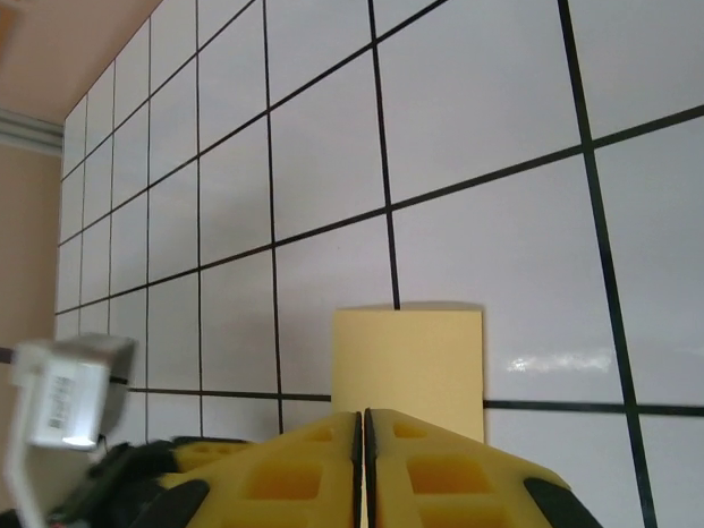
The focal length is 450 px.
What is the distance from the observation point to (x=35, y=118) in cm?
68.8

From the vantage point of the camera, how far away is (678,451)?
0.483ft

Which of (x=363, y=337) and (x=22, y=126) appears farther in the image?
(x=22, y=126)

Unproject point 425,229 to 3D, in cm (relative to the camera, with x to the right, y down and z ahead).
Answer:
(3.7, -1.7, 22.3)

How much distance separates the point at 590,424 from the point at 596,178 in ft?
0.308

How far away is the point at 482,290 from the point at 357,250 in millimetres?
79

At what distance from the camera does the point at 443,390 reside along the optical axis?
0.208 meters

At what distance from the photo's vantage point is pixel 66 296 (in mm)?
612

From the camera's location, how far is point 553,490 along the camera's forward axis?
60 mm

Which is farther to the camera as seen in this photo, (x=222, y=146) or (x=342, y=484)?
(x=222, y=146)

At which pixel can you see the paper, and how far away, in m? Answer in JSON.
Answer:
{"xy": [408, 360], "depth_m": 0.223}

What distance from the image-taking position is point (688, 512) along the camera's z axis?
5.68 inches

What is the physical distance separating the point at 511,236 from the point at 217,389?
0.818ft

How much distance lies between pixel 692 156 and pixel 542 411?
108mm

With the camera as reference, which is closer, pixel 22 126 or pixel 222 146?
pixel 222 146

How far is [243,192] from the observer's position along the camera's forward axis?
337mm

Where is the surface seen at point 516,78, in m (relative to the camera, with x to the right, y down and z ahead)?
(0.073, -0.082, 0.198)

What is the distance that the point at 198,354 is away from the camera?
0.361m
